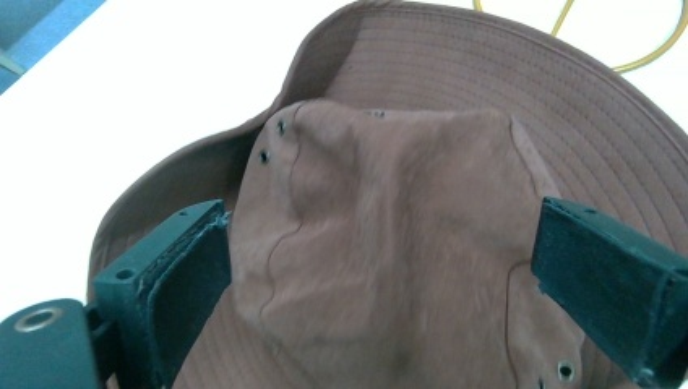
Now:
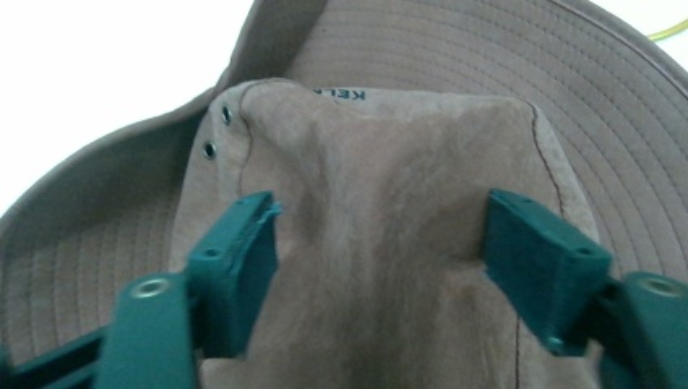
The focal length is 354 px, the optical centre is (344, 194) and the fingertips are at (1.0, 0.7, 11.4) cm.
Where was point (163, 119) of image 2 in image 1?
[226, 134]
